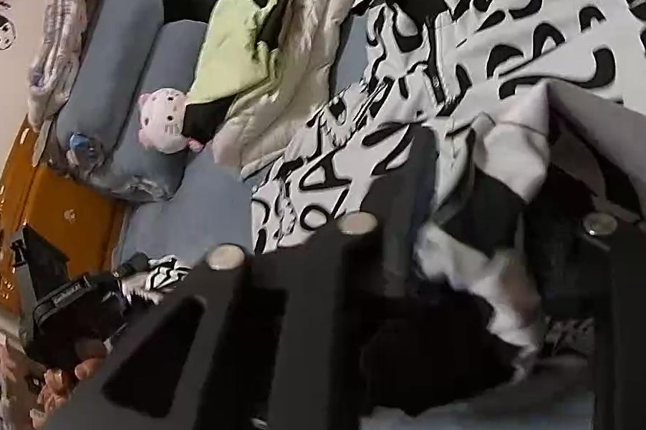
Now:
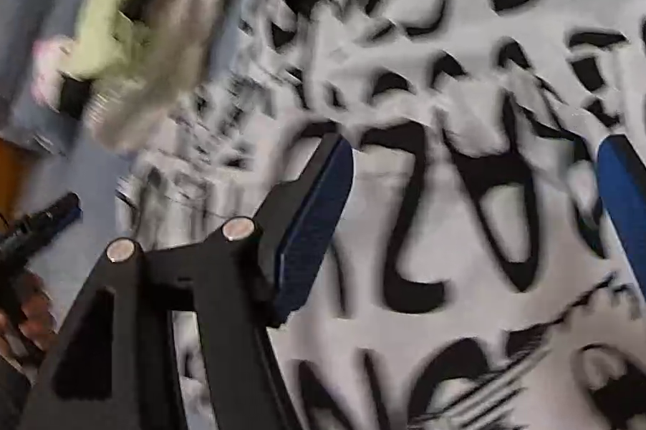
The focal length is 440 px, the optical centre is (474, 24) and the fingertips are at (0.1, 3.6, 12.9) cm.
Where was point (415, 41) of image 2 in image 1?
[522, 20]
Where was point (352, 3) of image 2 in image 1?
[461, 5]
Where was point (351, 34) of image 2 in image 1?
[467, 26]
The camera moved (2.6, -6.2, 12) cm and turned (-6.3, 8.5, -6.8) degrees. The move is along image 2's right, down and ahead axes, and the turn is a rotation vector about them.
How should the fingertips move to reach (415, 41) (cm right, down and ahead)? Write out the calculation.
Same point in image 1: (522, 20)
Lens distortion: small
Corrected for the turn = (522, 20) rotated by (6.3, -8.5, 6.8) degrees = (460, -27)
Shift in y = -27 - 41 = -68 px
Pixels from centre = -27 - 24 = -51 px
Depth = (focal length × move down - pixels from centre × move ahead) / shift = (440 × (-6.2) - (-51) × 12) / (-68) = (-2728 - (-612)) / (-68) = -2116 / (-68) = 31.1 cm
Right of the camera = (x - centre x) × depth / focal length = (415 - 474) × 31.1 / 440 = -4.2 cm
Down from the camera = (y - centre y) × depth / focal length = (41 - 24) × 31.1 / 440 = 1.2 cm
Offset = (right, down, depth) - fingertips = (-4.2, 1.2, 31.1) - (0.1, 3.6, 12.9) = (-4.3, -2.4, 18.2) cm
Between the fingers? no
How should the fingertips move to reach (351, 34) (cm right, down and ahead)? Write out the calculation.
Same point in image 1: (467, 26)
Lens distortion: small
Corrected for the turn = (467, 26) rotated by (6.3, -8.5, 6.8) degrees = (404, -28)
Shift in y = -28 - 34 = -62 px
Pixels from centre = -28 - 24 = -52 px
Depth = (focal length × move down - pixels from centre × move ahead) / shift = (440 × (-6.2) - (-52) × 12) / (-62) = (-2728 - (-624)) / (-62) = -2104 / (-62) = 33.9 cm
Right of the camera ≈ -9.8 cm
Down from the camera ≈ 0.8 cm
Offset = (right, down, depth) - fingertips = (-9.8, 0.8, 33.9) - (0.1, 3.6, 12.9) = (-9.9, -2.8, 21.0) cm
Between the fingers? no
